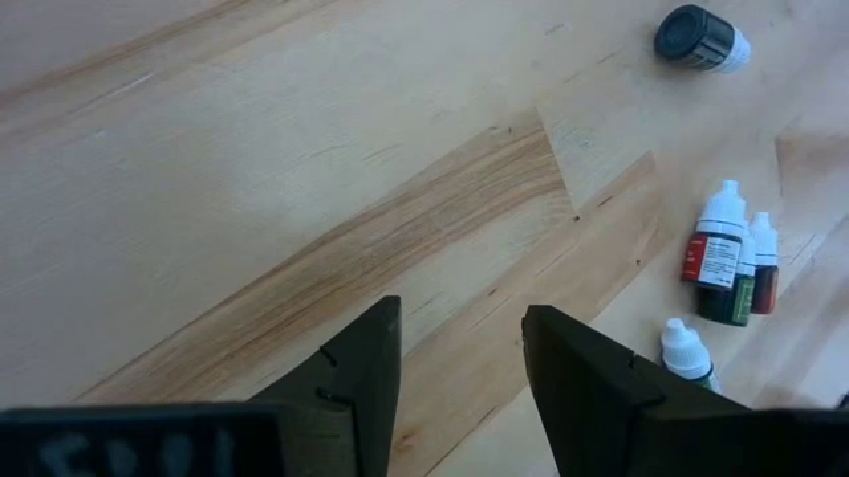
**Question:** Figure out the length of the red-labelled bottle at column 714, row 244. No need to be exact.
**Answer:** About 2 inches.

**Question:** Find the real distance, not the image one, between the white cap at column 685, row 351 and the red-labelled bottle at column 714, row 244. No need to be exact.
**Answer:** About 2 inches.

